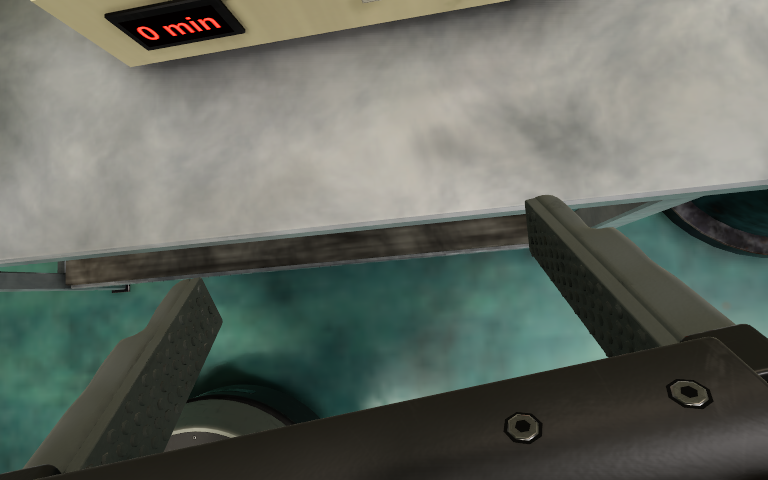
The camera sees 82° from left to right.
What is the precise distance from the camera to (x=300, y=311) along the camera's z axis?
117.1 centimetres

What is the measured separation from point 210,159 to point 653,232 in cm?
103.6

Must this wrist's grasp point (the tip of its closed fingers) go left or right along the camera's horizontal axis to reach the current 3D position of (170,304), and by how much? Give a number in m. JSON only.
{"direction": "left", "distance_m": 0.060}

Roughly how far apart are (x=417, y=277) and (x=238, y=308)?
49.4cm

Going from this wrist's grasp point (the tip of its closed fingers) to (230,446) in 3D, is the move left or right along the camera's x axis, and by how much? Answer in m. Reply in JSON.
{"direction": "left", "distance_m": 0.016}

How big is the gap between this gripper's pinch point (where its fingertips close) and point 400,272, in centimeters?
98.9

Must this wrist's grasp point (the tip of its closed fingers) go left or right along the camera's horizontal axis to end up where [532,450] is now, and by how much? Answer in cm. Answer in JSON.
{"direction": "right", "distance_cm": 2.4}

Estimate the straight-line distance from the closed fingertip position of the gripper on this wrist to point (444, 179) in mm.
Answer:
196

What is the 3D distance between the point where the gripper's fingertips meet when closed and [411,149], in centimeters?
20.6

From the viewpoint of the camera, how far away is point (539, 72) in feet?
1.084

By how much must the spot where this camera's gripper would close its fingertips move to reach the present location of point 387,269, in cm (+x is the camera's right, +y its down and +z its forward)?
(1.5, 6.8, 99.1)

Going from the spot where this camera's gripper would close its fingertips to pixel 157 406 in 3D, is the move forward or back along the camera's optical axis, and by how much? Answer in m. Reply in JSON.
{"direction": "back", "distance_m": 0.040}

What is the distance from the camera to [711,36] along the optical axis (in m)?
0.313

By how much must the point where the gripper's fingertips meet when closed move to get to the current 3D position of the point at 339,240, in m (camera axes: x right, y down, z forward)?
(-0.090, -0.007, 0.806)

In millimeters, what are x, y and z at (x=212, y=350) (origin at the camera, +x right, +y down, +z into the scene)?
(-466, 300, 1201)

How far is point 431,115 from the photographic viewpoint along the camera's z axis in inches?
13.42

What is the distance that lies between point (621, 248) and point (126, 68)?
0.431m

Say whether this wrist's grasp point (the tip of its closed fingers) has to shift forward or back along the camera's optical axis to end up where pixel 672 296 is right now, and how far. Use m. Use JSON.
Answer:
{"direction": "back", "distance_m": 0.064}

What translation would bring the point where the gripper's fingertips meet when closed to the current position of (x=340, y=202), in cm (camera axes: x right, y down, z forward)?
(-2.8, -3.7, 19.4)

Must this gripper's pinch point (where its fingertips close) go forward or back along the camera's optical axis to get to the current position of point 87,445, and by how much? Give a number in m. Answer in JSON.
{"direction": "back", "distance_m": 0.061}
